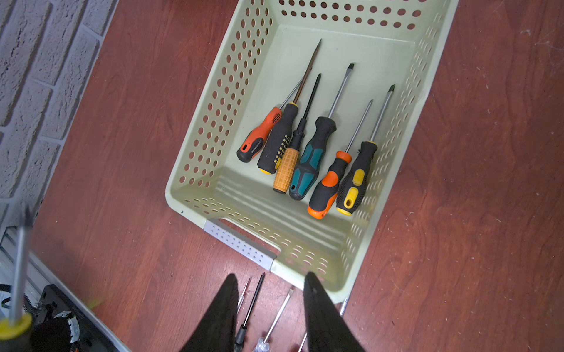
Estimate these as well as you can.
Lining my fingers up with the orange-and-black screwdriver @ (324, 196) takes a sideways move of 5.5 cm to the right.
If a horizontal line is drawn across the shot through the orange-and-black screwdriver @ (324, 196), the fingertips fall below it.
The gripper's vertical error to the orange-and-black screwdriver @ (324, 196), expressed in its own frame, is 3.4 cm down.
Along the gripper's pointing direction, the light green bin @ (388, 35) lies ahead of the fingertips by 23.2 cm.
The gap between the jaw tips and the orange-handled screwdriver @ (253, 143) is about 19.4 cm.
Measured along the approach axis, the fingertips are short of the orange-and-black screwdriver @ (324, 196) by 12.9 cm.
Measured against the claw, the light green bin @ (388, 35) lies right.
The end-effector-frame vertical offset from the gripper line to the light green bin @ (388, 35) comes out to 12.2 cm up.
